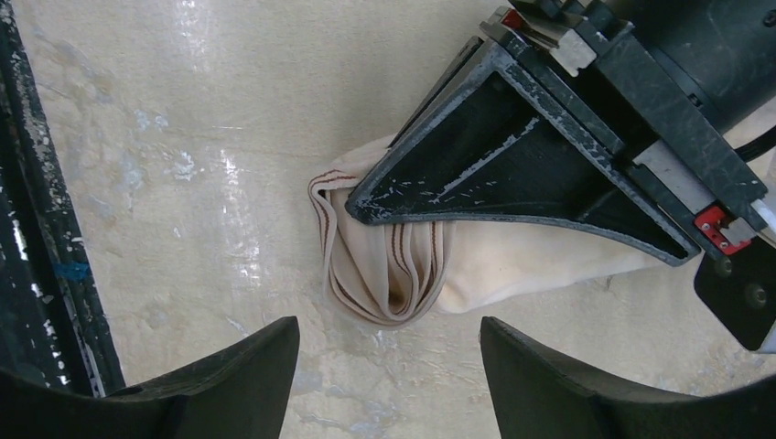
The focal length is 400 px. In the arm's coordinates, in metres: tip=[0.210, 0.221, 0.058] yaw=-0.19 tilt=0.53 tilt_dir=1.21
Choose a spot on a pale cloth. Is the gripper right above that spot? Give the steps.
Pale cloth: pixel (483, 256)
Where the gripper would land: (384, 303)
Error right in the picture ≈ 0.052 m
Error up in the picture ≈ 0.008 m
Picture right, in the arm's axes = (cos(yaw), sin(yaw)) = (cos(-0.19), sin(-0.19)) = (0.982, -0.189)
Picture up, in the arm's axes = (-sin(yaw), cos(yaw)) = (0.189, 0.982)
Move = error right × picture right + error up × picture up = 0.052 × (0.982, -0.189) + 0.008 × (0.189, 0.982) = (0.053, -0.002) m
New position = tip + move = (0.210, 0.221) + (0.053, -0.002) = (0.263, 0.219) m
Length of the move = √(0.053² + (-0.002)²) = 0.053 m
Lined up (within 0.02 m)? 0.053 ≥ 0.02, so no
